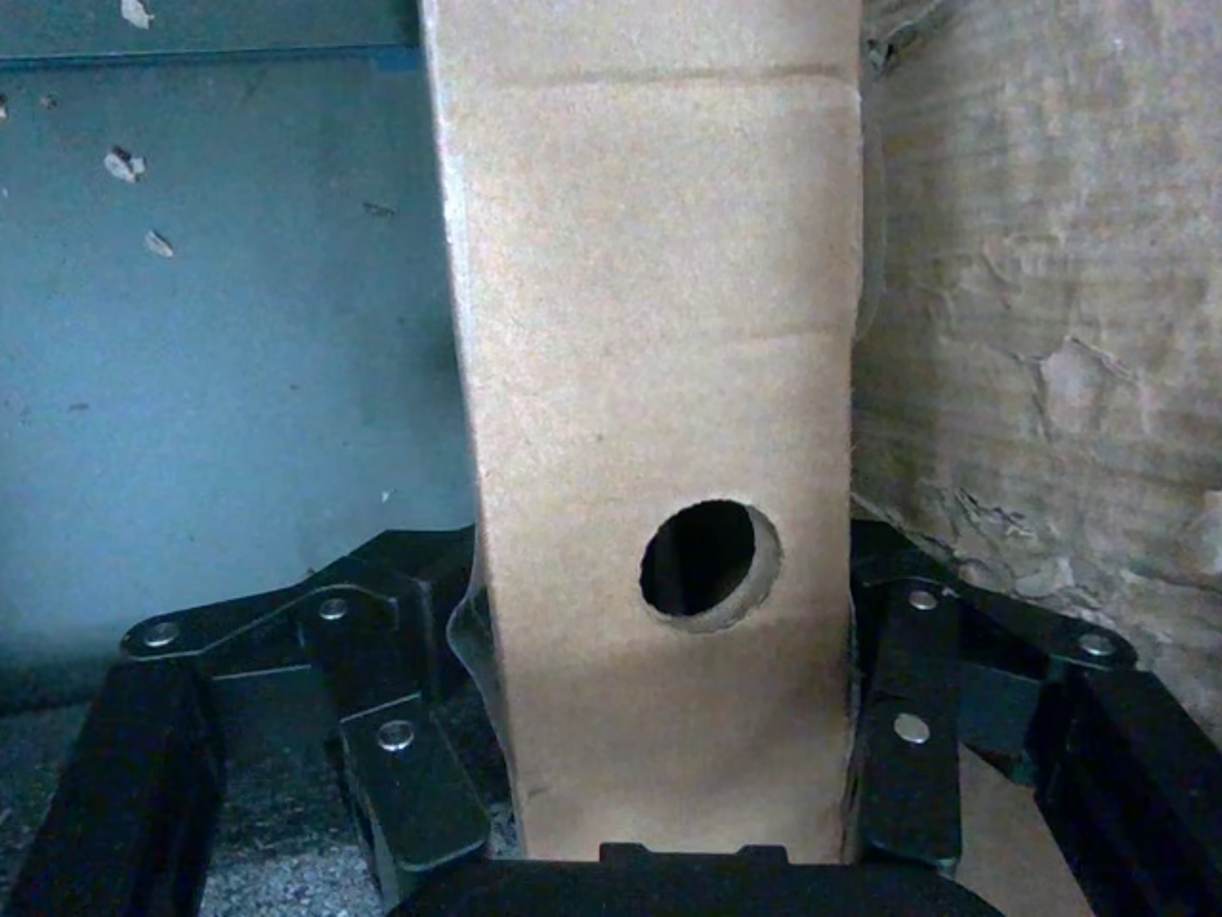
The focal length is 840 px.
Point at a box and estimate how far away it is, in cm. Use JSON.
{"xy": [657, 384], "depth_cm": 10.7}
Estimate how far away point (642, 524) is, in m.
0.110
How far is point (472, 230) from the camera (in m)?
0.098
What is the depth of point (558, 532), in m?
0.108
